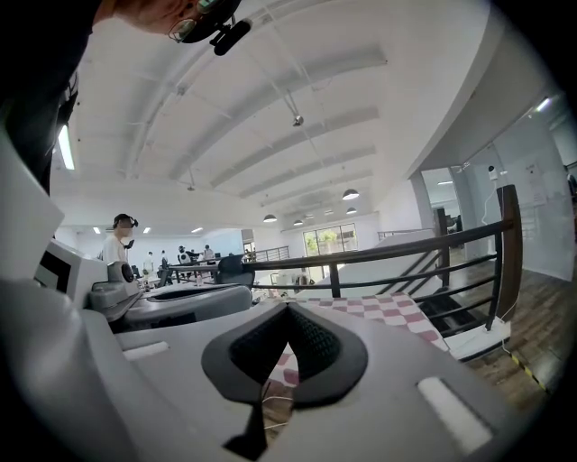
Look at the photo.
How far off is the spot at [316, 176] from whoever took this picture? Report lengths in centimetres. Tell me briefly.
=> From the lens, the spot at [316, 176] is about 459 cm away.
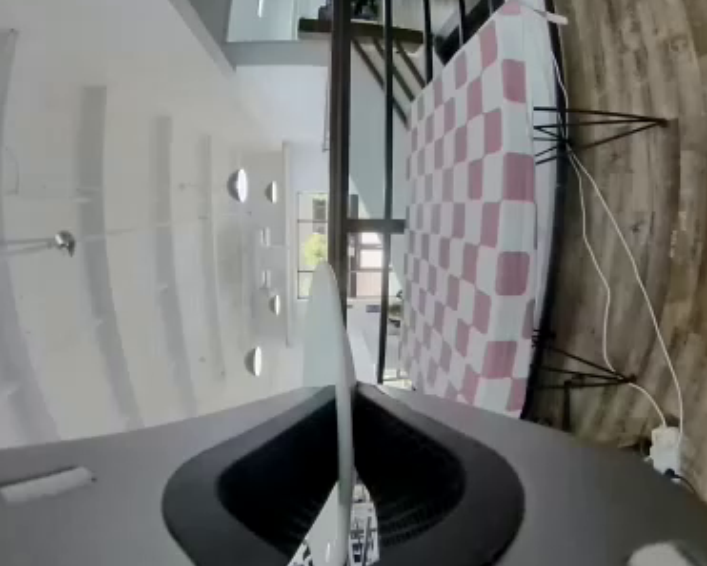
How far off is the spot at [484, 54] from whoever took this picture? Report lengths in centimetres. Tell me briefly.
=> From the lens, the spot at [484, 54] is about 43 cm away.
